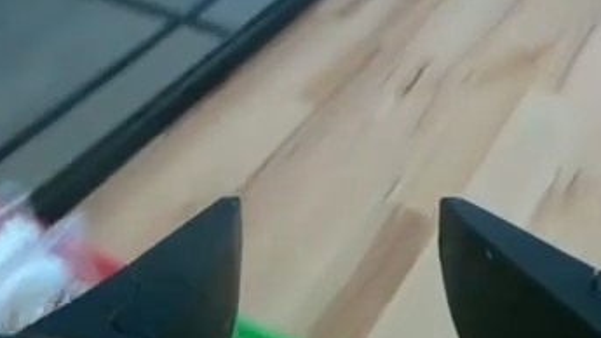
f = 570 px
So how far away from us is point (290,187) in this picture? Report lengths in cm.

Somewhere near 38.6 centimeters.

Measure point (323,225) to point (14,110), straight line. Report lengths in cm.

200.9 centimeters

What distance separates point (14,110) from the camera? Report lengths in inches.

It's about 80.5 inches away.

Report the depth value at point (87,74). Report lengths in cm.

The camera is 213.3 centimeters from point (87,74).

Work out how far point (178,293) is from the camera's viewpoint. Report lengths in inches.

I'd estimate 2.7 inches.

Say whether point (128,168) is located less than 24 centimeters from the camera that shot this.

no

